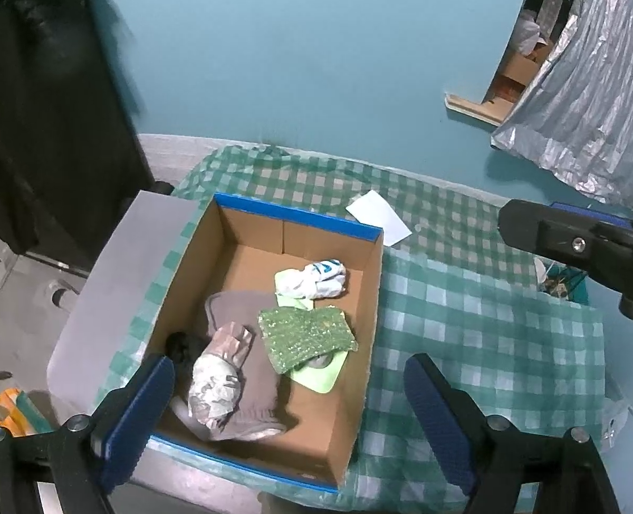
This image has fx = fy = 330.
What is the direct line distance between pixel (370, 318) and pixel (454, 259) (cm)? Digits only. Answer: 69.1
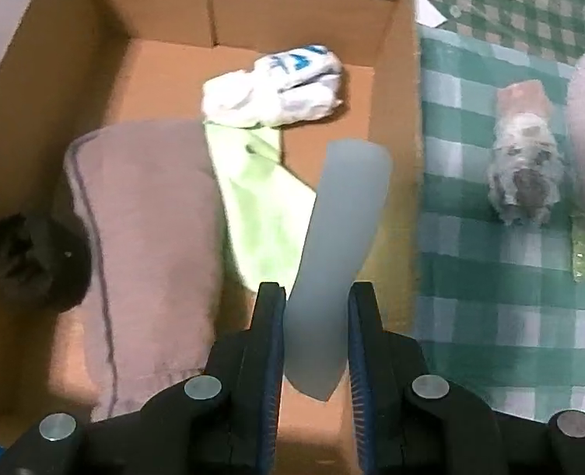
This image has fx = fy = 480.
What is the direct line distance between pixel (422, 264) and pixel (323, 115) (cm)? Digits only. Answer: 12.1
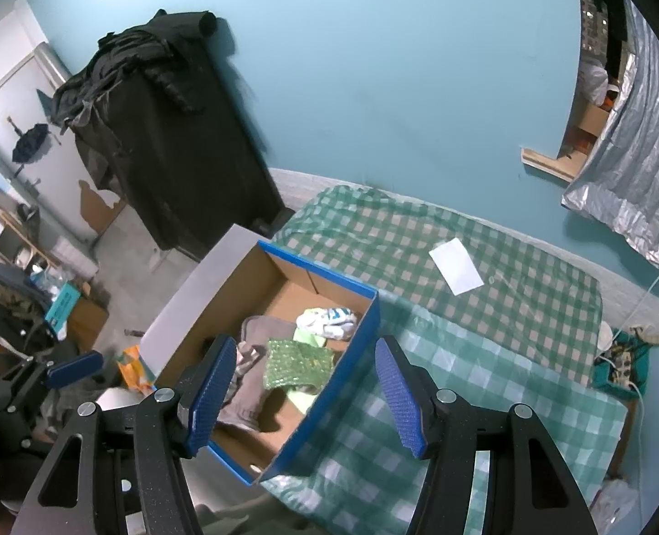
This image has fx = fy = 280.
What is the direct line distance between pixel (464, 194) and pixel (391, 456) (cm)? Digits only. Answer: 77.6
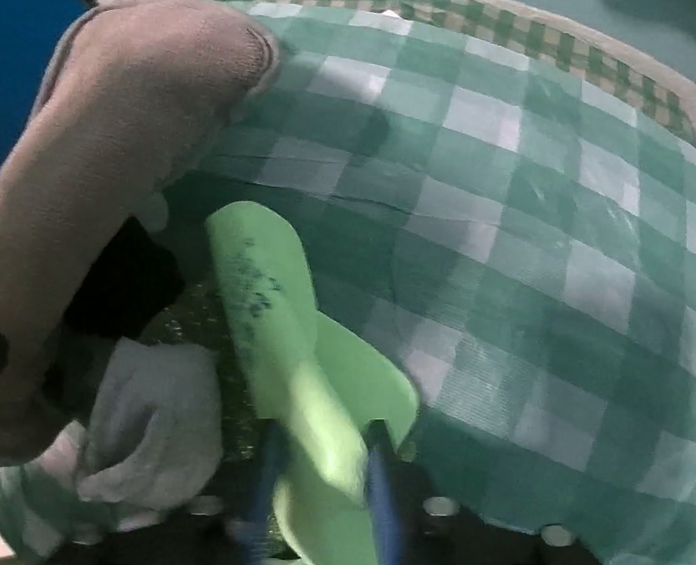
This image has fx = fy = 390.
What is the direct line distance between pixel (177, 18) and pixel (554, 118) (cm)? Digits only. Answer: 17.2
